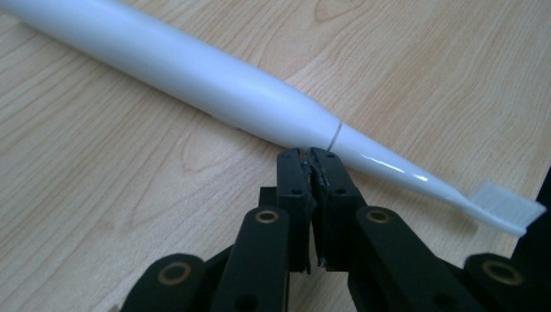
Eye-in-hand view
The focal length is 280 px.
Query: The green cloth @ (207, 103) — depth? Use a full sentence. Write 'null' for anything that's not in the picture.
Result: null
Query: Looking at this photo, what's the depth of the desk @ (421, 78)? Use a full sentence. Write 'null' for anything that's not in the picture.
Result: From the lens, the desk @ (421, 78) is about 14.1 centimetres away.
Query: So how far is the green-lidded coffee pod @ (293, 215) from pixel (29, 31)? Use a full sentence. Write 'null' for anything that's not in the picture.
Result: null
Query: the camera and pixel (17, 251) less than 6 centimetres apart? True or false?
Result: false
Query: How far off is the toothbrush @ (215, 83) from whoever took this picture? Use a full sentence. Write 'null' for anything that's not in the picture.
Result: Relative to the camera, the toothbrush @ (215, 83) sits at a depth of 10.7 centimetres.
